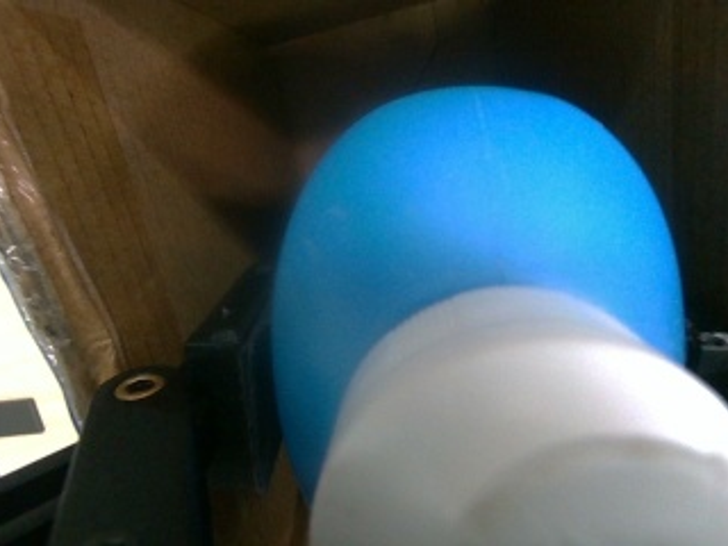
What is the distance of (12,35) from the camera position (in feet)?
0.191

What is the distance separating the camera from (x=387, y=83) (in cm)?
20.1

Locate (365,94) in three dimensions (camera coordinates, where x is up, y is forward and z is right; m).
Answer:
(0.073, 0.203, 0.001)

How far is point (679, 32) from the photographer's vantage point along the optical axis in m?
0.071

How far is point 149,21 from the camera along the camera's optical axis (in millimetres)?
90

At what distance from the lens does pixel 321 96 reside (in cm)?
20.4

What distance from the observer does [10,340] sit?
27.4 cm

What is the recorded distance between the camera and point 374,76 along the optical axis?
0.659 ft

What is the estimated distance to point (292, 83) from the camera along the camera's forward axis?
203 millimetres

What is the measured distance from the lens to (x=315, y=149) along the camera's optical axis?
21.1 cm
